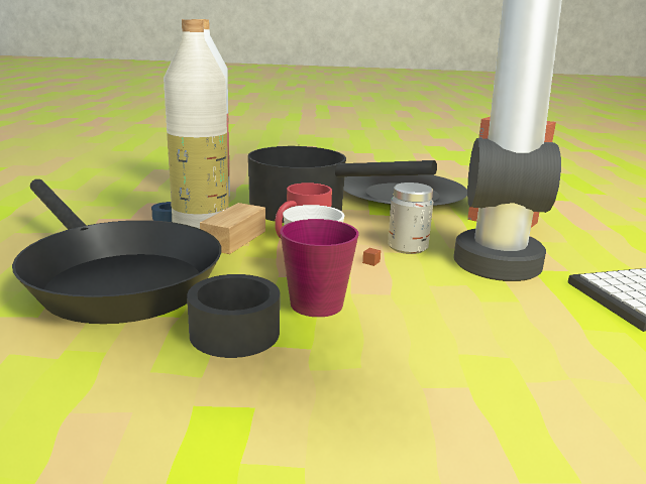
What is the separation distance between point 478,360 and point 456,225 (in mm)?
421

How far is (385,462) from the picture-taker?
0.442 m

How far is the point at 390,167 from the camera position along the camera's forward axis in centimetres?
89.1

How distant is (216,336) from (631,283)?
1.733 ft

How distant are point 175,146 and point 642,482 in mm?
677

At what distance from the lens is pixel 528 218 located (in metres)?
0.764

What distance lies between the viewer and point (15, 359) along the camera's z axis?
55.0 cm

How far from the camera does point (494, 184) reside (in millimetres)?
732

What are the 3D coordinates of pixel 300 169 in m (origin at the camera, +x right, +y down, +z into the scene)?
(-0.036, -0.116, 0.914)

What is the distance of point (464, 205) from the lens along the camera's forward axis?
1081 millimetres

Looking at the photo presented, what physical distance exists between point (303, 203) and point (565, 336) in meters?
0.380

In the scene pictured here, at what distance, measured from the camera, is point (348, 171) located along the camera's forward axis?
93.2 centimetres

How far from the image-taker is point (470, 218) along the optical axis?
99.7 cm

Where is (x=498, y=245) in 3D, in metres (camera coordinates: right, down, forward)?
(0.235, 0.005, 0.773)

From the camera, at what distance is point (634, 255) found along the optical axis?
2.856 feet

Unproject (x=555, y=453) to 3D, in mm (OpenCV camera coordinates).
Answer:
(185, 168, 460)

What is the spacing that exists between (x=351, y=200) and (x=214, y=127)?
1.147ft

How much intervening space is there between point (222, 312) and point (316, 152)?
56.7cm
